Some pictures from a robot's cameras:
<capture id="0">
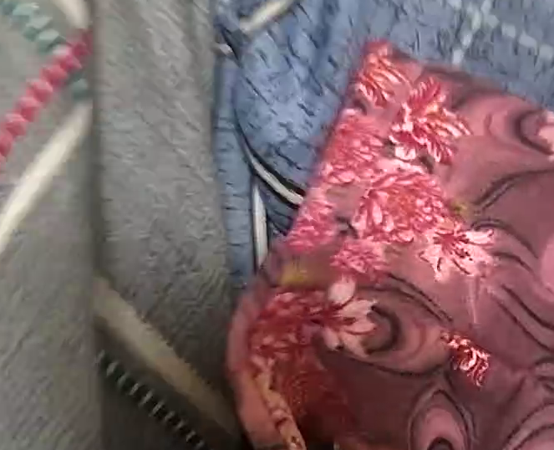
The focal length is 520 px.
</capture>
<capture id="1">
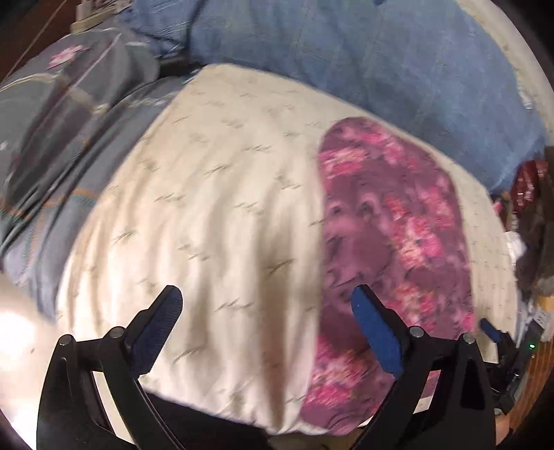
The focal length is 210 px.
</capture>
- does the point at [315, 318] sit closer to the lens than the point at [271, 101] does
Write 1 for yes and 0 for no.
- 1
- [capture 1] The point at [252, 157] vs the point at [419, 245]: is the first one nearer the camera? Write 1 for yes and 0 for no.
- 0
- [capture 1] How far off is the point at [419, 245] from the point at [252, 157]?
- They're about 17.8 cm apart.
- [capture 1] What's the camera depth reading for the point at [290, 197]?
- About 18.9 cm.
